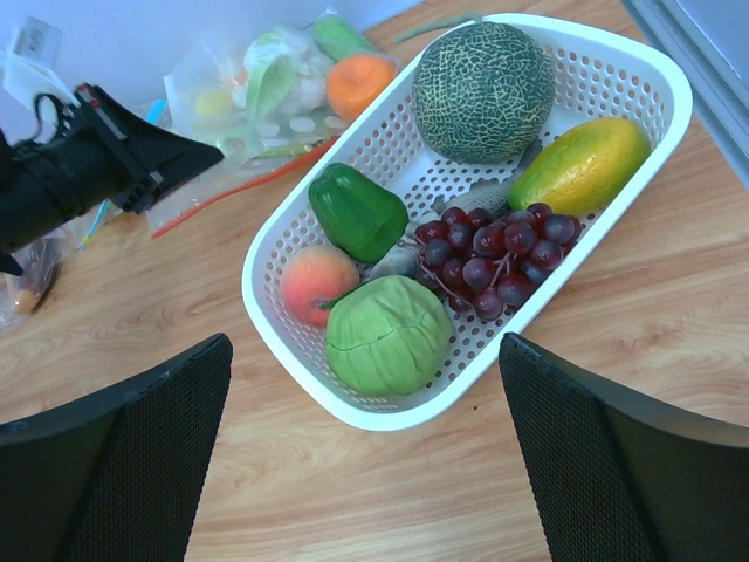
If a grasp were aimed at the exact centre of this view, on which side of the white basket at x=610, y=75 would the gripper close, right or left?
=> left
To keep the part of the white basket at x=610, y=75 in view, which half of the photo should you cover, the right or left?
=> left
